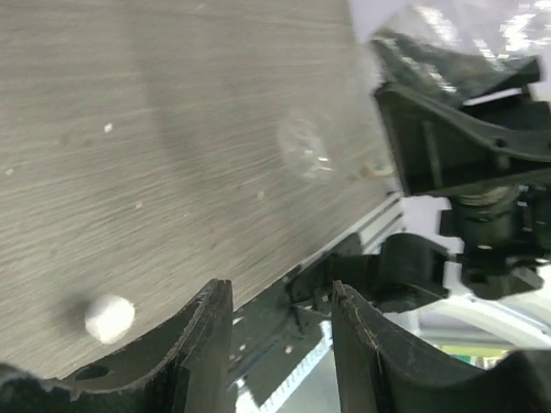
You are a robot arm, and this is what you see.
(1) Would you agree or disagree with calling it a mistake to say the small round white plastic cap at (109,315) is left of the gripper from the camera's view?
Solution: disagree
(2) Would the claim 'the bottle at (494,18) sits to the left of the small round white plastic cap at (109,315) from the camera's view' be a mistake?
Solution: yes
